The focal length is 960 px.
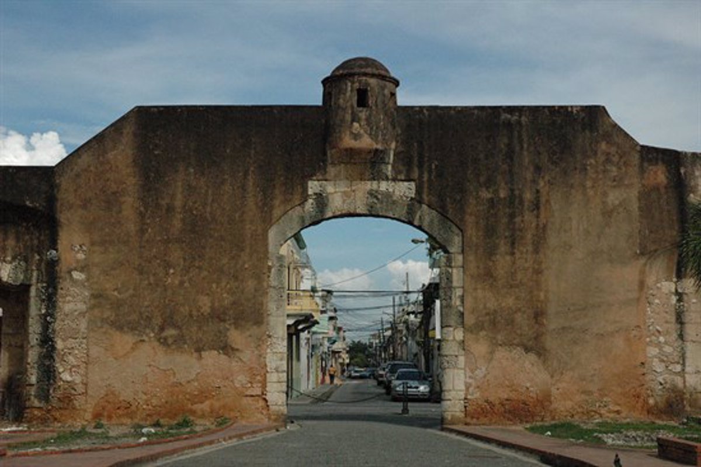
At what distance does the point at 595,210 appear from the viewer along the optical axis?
18.2 m

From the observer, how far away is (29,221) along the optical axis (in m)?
18.0

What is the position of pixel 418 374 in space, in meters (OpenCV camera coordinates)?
(2.65, 5.50, 37.44)

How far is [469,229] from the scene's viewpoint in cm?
1806

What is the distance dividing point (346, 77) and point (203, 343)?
5637 mm

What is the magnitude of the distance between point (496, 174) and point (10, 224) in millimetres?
9128

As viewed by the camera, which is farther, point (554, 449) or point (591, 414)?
point (591, 414)

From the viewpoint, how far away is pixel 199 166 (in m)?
18.1

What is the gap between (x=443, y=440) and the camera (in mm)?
15195

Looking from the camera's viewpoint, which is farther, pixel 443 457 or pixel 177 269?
pixel 177 269

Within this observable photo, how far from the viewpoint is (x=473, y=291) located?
17.9 meters

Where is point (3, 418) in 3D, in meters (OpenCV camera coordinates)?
(-6.45, 3.43, 17.86)

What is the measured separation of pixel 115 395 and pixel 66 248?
2887 mm

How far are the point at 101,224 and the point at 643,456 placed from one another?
1084 cm

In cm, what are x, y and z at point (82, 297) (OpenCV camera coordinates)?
(-495, 117, 1773)

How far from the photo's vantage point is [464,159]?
59.7ft

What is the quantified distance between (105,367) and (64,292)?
5.23ft

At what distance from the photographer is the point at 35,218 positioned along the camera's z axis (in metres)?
18.0

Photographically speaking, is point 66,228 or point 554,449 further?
point 66,228

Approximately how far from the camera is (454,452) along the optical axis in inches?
514

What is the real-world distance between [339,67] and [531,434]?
7.68 m
